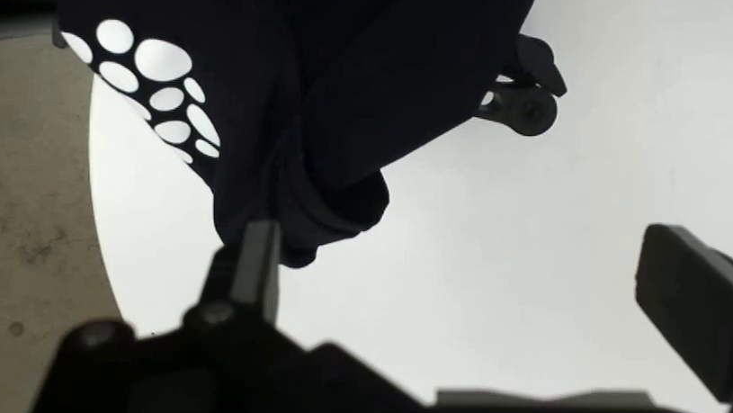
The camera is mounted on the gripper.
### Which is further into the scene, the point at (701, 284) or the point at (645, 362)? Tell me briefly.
Farther: the point at (645, 362)

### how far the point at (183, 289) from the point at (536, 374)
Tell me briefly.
That's roughly 357 millimeters.

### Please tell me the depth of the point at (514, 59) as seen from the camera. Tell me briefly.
Approximately 329 millimeters.

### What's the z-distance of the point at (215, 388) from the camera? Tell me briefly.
I'd say 114 millimeters.

